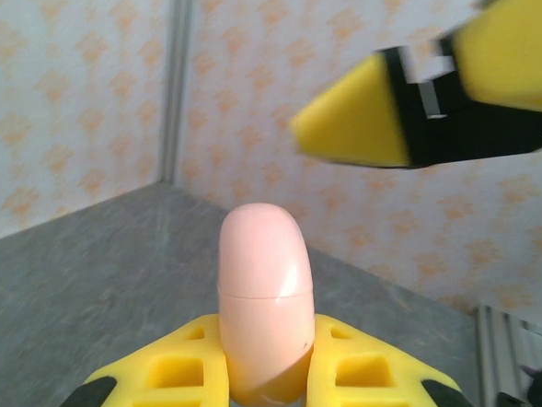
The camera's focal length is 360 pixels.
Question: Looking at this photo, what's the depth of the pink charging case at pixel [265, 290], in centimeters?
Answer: It's about 6.9 cm away.

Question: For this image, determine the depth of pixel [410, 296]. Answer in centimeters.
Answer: 64.1 cm from the camera.

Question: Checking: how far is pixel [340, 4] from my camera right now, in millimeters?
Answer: Roughly 623 mm from the viewpoint.

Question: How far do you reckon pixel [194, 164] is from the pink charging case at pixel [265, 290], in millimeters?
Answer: Straight line: 822 mm.

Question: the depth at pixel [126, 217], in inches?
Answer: Depth: 26.8 in.

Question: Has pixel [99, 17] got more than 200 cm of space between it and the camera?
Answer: no

